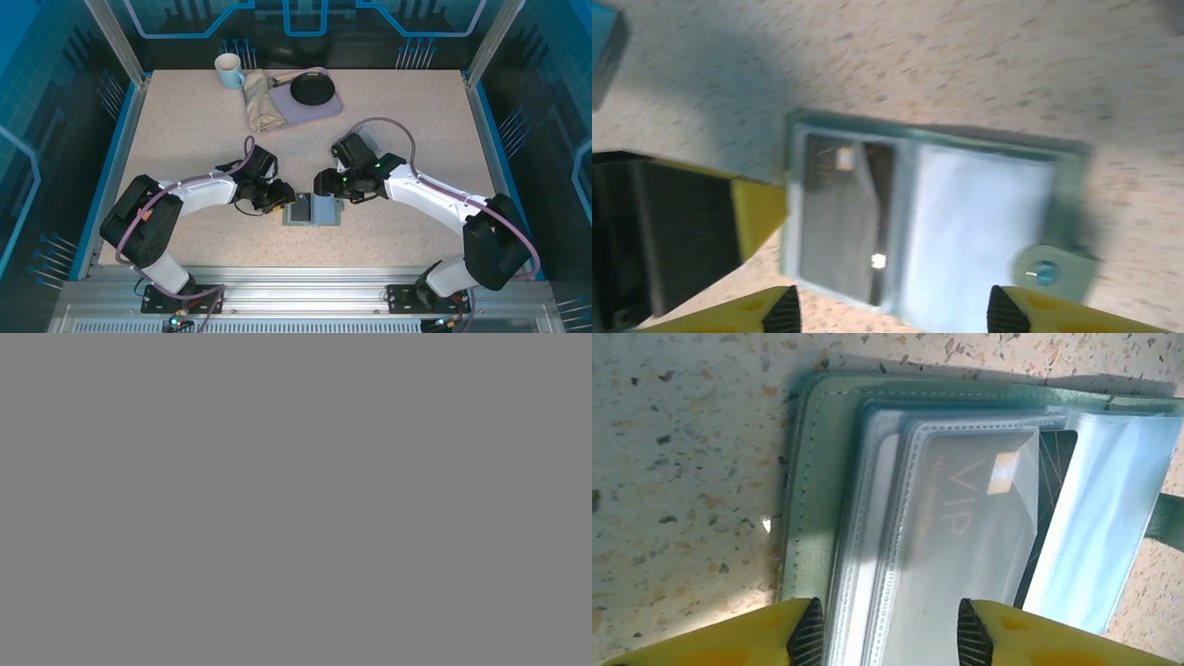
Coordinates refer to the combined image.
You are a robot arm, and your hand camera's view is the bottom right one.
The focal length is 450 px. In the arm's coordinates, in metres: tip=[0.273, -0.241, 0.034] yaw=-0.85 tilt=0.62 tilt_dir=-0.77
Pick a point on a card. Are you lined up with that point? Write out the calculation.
Card: pixel (966, 515)
Going straight down, the gripper lands at: (864, 592)
Offset right in the image ≈ 0.027 m
Offset up in the image ≈ 0.012 m
Image right, in the arm's axes = (cos(yaw), sin(yaw)) = (cos(-0.85), sin(-0.85)) = (0.660, -0.751)
Image up, in the arm's axes = (-sin(yaw), cos(yaw)) = (0.751, 0.660)
Move = offset right × image right + offset up × image up = 0.027 × (0.660, -0.751) + 0.012 × (0.751, 0.660) = (0.027, -0.012) m
New position = tip + move = (0.273, -0.241) + (0.027, -0.012) = (0.300, -0.253) m
Length of the move = √(0.027² + (-0.012)²) = 0.030 m
Lined up (within 0.02 m)? 0.030 ≥ 0.02, so no
